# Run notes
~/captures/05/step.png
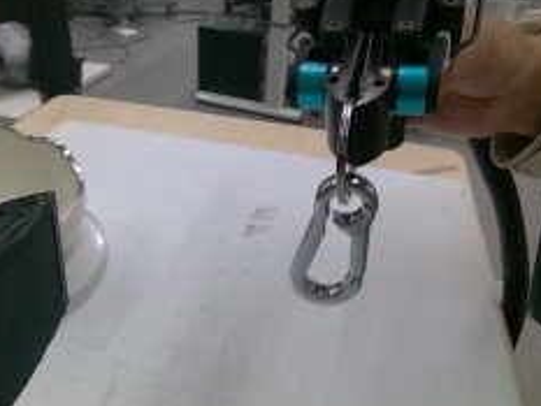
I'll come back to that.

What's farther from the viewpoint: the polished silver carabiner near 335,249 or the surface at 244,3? the surface at 244,3
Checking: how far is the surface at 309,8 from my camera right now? 0.207 m
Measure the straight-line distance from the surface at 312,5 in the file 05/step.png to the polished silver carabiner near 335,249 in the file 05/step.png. 0.292 m
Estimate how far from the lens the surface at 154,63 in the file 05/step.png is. 2.768 m
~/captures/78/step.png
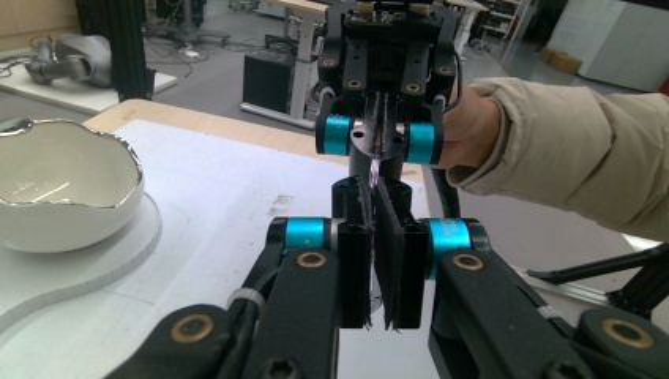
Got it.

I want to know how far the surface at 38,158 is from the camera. 0.325 m
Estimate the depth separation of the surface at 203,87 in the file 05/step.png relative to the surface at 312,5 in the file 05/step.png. 2.170 m
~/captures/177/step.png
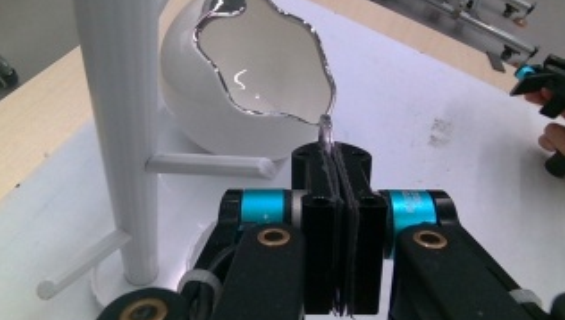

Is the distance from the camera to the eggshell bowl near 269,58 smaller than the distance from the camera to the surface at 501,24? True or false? true
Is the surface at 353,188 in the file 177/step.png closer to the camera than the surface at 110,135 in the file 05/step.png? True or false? true
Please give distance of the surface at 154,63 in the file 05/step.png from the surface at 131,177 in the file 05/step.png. 2.399 m
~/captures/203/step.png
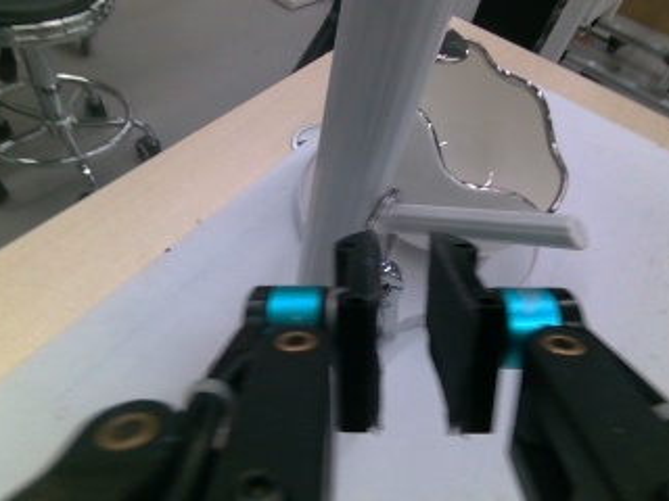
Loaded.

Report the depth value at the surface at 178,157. 0.339 m
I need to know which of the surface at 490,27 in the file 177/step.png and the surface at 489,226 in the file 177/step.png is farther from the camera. the surface at 490,27 in the file 177/step.png
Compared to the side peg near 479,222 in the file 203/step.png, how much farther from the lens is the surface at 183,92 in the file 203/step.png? 1.355 m
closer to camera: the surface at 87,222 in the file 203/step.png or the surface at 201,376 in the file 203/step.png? the surface at 201,376 in the file 203/step.png
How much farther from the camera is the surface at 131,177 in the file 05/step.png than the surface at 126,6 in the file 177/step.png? 0.452 m
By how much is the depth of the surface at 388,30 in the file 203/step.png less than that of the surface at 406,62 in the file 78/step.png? 0.093 m
